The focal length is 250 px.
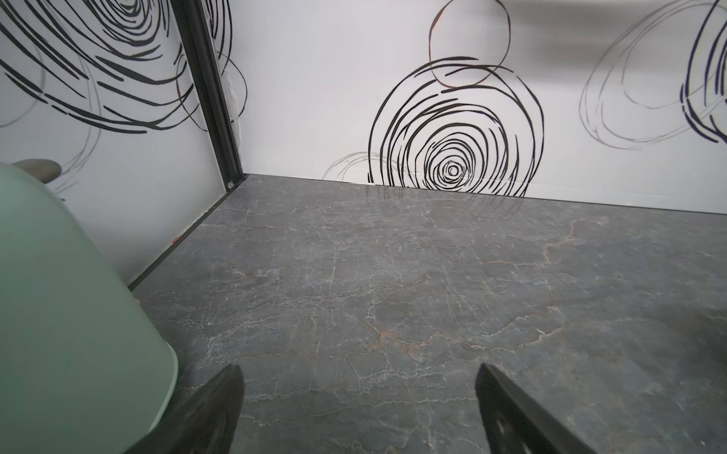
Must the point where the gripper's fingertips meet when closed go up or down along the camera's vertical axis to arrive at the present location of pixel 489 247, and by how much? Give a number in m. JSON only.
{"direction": "up", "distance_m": 0.029}

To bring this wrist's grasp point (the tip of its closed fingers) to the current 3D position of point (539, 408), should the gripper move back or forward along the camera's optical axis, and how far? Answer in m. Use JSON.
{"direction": "back", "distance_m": 0.024}

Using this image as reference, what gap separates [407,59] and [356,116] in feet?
0.39

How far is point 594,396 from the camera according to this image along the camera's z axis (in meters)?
0.20

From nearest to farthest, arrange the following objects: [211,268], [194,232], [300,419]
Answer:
[300,419], [211,268], [194,232]

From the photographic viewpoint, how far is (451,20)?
1.249 ft

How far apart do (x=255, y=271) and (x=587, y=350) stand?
336 mm

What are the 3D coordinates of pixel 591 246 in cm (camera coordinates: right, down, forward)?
(31.7, 2.2, 34.9)

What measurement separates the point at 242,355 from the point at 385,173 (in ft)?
1.26

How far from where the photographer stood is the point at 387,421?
182mm

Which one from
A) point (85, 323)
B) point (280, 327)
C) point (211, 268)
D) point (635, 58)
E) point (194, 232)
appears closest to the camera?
point (85, 323)

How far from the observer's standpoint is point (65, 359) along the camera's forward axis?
0.11 meters

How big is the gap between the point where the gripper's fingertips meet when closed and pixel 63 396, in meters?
0.13

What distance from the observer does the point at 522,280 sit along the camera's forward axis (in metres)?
0.29

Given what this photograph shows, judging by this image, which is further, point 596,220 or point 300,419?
point 596,220

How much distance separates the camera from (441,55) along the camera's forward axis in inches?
15.90

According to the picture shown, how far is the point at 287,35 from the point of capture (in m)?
0.41

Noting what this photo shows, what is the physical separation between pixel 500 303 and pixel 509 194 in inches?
12.11

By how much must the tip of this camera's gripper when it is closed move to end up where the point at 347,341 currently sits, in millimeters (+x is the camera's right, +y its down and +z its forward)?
(-12, 43, 133)

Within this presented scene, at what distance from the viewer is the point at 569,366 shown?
0.22m

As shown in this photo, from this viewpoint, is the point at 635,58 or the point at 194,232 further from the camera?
the point at 635,58

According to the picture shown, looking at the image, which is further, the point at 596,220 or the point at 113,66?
the point at 596,220

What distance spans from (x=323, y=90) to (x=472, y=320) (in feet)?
1.34

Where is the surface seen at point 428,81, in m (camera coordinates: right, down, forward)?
(0.114, -0.232, 0.424)

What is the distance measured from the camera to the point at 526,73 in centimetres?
40.3

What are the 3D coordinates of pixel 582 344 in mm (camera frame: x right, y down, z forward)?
(205, 100, 235)

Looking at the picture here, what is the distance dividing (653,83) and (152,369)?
0.69 meters
